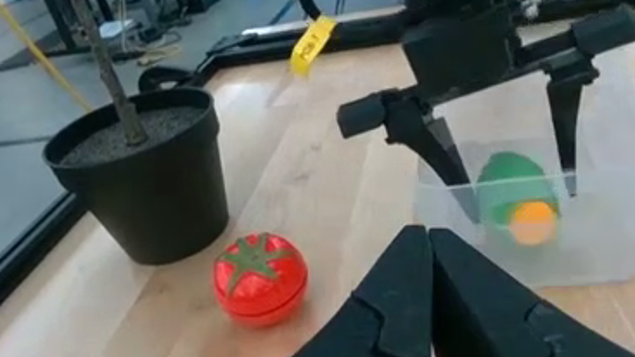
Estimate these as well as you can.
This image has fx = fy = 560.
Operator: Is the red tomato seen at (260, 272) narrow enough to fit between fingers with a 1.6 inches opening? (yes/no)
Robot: No
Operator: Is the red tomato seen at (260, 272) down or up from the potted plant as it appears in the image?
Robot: down
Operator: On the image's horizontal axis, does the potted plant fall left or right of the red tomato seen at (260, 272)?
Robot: left
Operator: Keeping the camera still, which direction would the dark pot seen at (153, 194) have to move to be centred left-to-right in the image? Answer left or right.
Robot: right
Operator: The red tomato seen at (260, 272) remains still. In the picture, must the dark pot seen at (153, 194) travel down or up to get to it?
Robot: down
